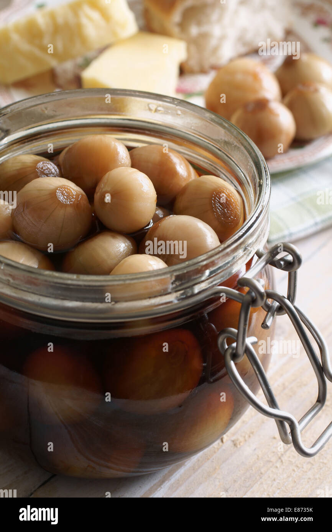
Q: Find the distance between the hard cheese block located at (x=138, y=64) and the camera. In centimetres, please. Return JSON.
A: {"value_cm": 46.7}
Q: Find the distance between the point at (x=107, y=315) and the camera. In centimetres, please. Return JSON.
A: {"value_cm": 23.4}
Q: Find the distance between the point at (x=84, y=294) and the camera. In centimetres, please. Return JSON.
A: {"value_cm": 23.1}
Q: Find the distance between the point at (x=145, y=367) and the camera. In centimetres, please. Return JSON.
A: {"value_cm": 23.7}
